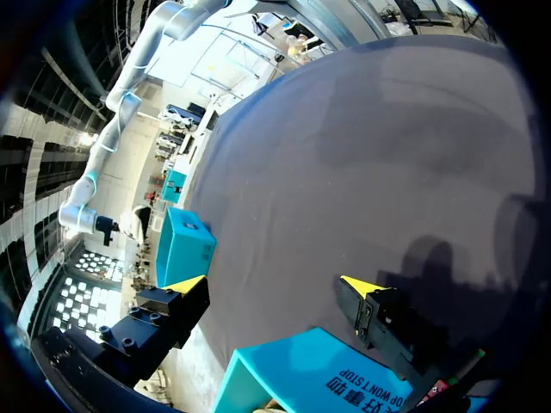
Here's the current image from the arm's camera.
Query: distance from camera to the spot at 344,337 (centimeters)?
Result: 19.0 cm.
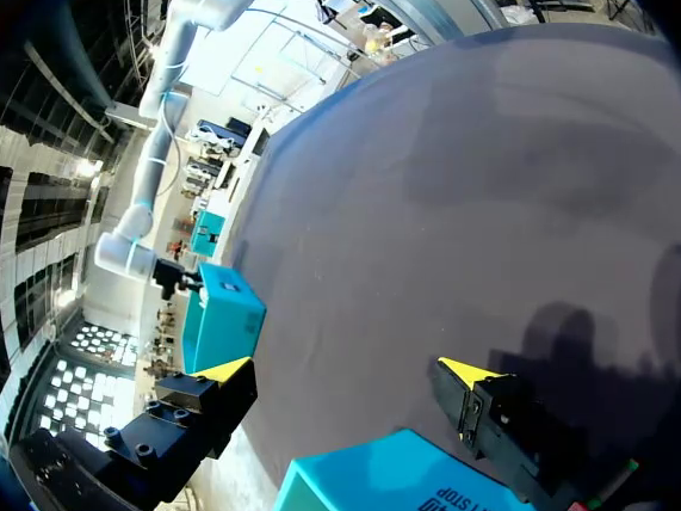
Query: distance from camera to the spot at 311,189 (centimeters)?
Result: 54.7 cm.
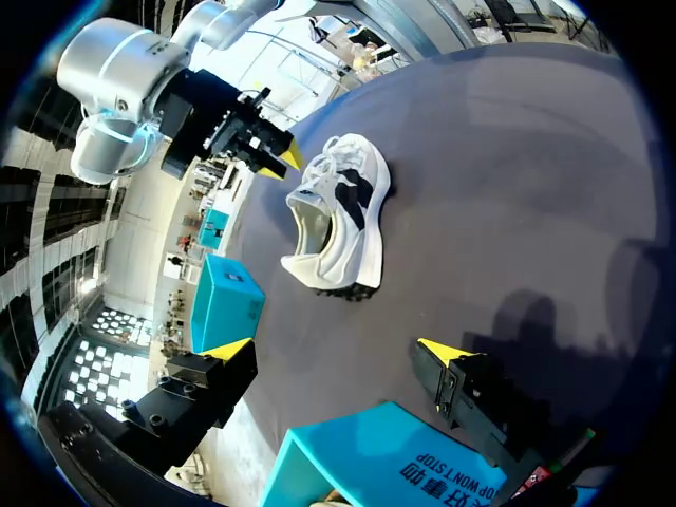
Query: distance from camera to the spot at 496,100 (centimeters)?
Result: 19.9 cm.
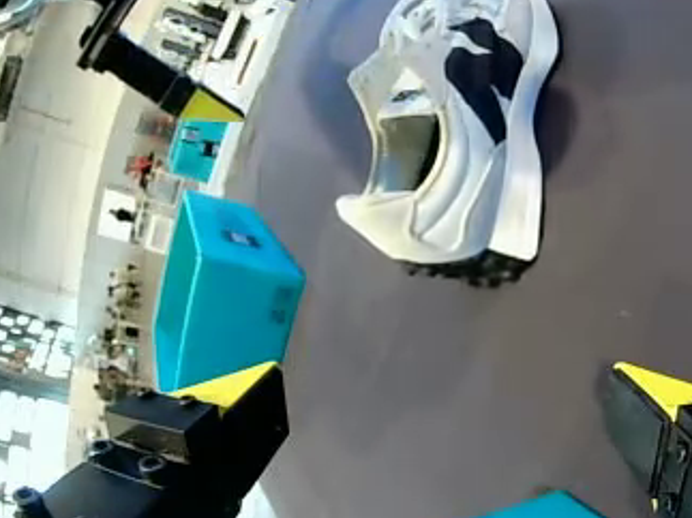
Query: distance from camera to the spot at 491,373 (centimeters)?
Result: 29.2 cm.
